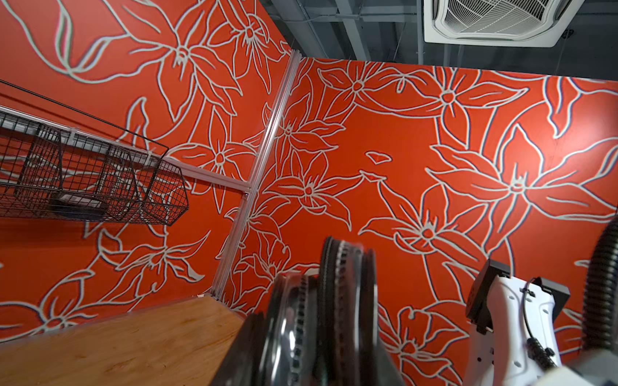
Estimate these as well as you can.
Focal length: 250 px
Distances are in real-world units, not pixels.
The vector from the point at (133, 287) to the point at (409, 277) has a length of 0.772 m.
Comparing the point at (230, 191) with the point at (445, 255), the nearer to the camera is the point at (445, 255).
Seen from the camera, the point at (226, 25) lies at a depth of 0.700 m.
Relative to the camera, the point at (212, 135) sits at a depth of 0.769 m.
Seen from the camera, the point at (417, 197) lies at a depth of 0.729 m.
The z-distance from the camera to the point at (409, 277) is 0.705 m.
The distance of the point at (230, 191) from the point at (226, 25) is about 0.492 m.
